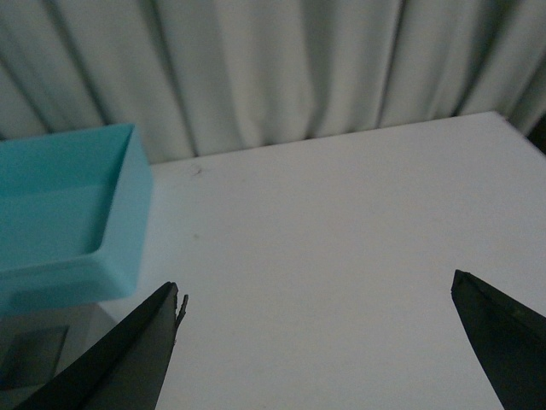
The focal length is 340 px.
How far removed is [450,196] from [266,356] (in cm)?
33.2

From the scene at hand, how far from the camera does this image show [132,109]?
1.717ft

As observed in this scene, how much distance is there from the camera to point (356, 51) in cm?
51.0

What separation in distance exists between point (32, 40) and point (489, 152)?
66.8cm

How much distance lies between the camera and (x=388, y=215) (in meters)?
0.460

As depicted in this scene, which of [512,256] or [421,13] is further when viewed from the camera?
[421,13]

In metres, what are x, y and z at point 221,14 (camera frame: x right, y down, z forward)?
(-0.069, -0.258, 0.447)

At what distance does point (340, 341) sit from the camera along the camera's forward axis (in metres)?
0.354

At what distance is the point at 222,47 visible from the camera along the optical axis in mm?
476

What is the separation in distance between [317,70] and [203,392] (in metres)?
0.463

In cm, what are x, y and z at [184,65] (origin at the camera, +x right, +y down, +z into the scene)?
(-12.8, -20.7, 48.7)

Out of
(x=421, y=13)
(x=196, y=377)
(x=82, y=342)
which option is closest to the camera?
(x=82, y=342)

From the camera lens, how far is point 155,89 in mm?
512

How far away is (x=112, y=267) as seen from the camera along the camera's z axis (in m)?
0.373

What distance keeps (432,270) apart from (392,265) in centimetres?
4.6

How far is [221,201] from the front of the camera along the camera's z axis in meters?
0.501

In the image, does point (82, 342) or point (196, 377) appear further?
point (196, 377)
